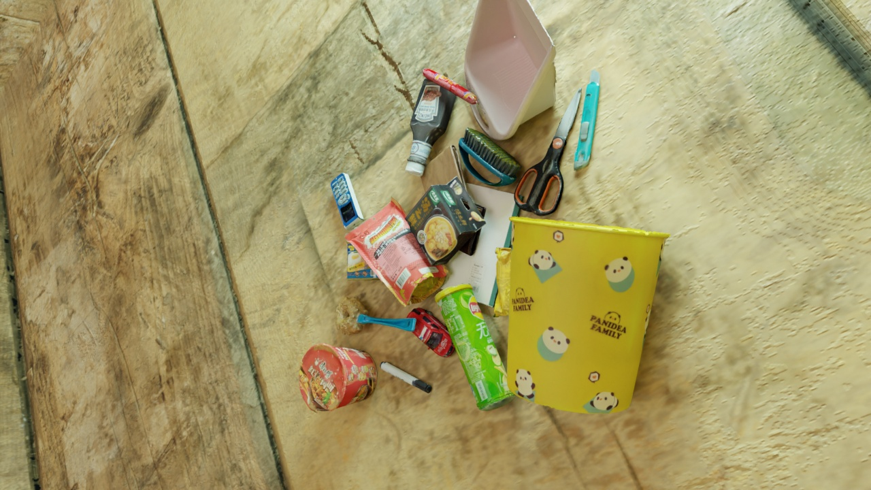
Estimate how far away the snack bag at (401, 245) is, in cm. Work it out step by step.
Edges: (367, 218), (428, 297)
Physical size ≈ 19.3 cm
Size in the image = √((428 − 367)² + (297 − 218)²) = 100 px
Focal length ≈ 620 px
Depth = focal length × physical size ÷ size in the image = 620 × 19.3 ÷ 100 = 119.7 cm
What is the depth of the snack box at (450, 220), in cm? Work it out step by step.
Edges: (426, 191), (463, 247)
Physical size ≈ 12.3 cm
Size in the image = √((463 − 426)² + (247 − 191)²) = 67 px
Depth = focal length × physical size ÷ size in the image = 620 × 12.3 ÷ 67 = 113.8 cm
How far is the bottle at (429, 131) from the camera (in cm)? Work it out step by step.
Edges: (441, 86), (413, 174)
Physical size ≈ 18.3 cm
Size in the image = √((441 − 413)² + (174 − 86)²) = 92 px
Depth = focal length × physical size ÷ size in the image = 620 × 18.3 ÷ 92 = 123.3 cm
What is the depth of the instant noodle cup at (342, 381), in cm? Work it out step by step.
Edges: (298, 377), (377, 377)
Physical size ≈ 16.1 cm
Size in the image = 377 − 298 = 79 px
Depth = focal length × physical size ÷ size in the image = 620 × 16.1 ÷ 79 = 126.4 cm
